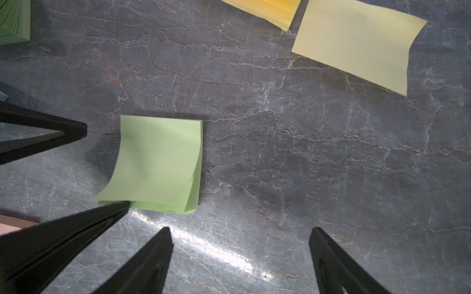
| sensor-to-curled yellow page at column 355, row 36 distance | 15.7cm. |
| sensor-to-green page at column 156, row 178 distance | 15.3cm. |
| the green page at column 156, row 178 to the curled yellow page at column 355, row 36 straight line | 22.5cm. |
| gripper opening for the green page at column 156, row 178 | 8.3cm. |
